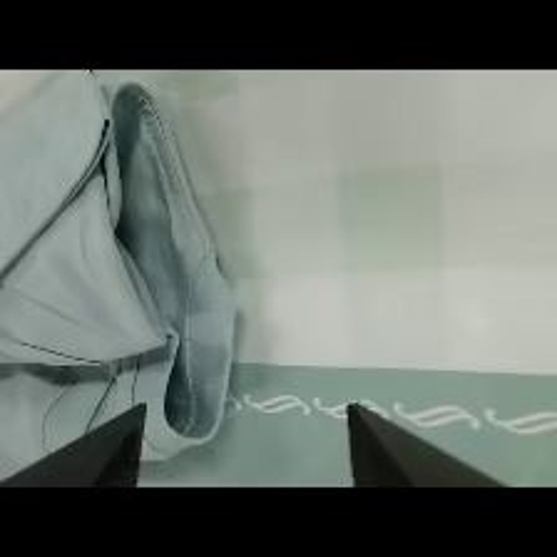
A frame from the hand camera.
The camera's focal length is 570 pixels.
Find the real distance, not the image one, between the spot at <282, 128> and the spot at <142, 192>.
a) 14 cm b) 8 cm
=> b)
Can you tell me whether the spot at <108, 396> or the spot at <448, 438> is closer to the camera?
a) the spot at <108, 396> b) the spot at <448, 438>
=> b)
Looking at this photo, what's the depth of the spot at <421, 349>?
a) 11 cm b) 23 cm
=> b)
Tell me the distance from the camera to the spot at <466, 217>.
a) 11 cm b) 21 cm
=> b)
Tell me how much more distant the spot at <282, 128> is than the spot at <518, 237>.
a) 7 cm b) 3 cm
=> b)
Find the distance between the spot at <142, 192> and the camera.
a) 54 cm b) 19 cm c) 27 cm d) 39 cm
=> c)
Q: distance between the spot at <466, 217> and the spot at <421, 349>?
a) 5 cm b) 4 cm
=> a)
